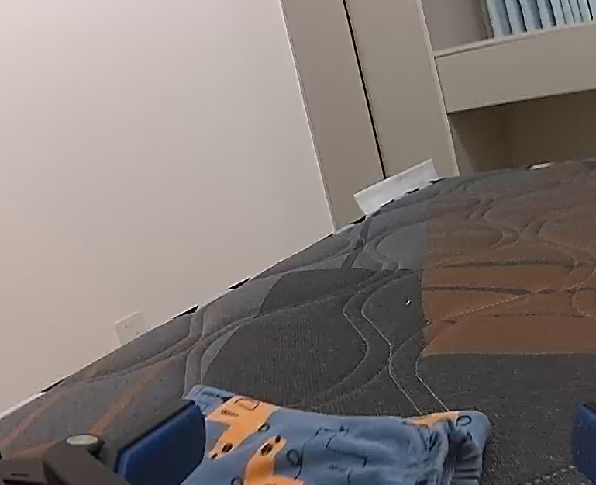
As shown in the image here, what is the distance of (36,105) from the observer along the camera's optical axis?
5.053 feet

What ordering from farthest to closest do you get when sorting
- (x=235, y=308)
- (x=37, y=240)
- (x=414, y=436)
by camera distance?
(x=37, y=240) > (x=235, y=308) > (x=414, y=436)

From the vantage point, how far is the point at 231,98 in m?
2.041

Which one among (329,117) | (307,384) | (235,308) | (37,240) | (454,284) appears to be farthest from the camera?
(329,117)

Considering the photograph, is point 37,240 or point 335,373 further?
point 37,240

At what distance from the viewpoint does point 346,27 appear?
76.03 inches

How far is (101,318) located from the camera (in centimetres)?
166.4

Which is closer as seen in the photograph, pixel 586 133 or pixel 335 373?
pixel 335 373

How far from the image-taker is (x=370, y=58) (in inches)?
74.99

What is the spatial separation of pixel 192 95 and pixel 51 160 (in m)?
0.566

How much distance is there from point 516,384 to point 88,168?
155.0cm

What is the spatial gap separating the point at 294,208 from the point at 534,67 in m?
1.027

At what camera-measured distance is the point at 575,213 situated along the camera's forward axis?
74.8 centimetres

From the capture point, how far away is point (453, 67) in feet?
5.731

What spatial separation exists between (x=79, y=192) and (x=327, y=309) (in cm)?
122.1

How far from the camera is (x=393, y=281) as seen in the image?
26.53 inches

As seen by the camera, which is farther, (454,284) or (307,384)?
(454,284)

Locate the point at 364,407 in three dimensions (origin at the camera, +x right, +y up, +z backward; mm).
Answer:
(46, -118, -400)

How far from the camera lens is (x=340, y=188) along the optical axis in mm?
2101

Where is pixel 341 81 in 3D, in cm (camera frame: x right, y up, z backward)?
(14.4, 57.3, -199.2)

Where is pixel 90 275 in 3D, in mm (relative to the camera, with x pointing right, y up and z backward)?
(-626, -91, -1649)

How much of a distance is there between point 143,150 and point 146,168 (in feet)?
0.191

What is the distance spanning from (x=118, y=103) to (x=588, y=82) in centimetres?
144.3
